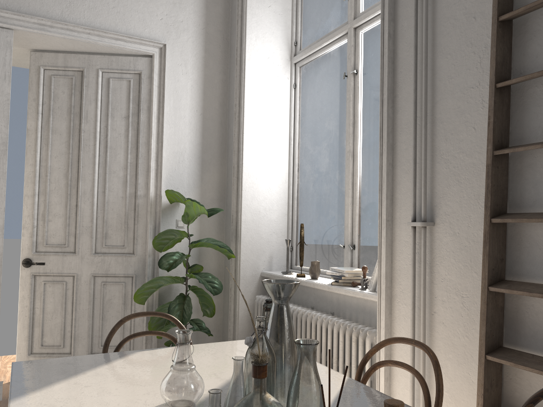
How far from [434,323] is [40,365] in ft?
5.42

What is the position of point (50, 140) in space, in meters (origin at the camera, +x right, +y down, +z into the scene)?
(-1.90, -0.54, 4.06)

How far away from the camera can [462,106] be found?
6.74 ft

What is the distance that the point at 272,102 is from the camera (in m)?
4.26

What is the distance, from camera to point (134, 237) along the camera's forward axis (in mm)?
4080

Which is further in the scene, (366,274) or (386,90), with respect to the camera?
(366,274)

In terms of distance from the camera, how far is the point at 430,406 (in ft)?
5.12

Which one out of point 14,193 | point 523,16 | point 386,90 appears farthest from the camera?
point 14,193

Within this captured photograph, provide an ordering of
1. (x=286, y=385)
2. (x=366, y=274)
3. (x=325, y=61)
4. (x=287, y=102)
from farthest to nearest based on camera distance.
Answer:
(x=287, y=102)
(x=325, y=61)
(x=366, y=274)
(x=286, y=385)

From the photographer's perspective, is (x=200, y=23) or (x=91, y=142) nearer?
(x=91, y=142)

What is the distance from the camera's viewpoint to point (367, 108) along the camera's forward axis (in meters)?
3.43

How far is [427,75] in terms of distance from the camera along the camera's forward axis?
2.20 meters

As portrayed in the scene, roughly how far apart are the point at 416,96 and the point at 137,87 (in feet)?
8.89

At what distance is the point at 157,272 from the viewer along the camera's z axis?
405cm

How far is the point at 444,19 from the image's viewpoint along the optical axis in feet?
7.10

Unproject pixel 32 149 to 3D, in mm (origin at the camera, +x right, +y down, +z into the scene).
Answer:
(-2037, -459, 4035)

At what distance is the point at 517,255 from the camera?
70.5 inches

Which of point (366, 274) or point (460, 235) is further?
point (366, 274)

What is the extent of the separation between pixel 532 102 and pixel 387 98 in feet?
2.53

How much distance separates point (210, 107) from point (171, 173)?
723 mm

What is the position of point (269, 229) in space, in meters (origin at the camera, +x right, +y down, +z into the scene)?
(-0.02, 0.23, 4.20)

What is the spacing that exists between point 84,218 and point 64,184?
1.13 feet

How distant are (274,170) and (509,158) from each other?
2577mm
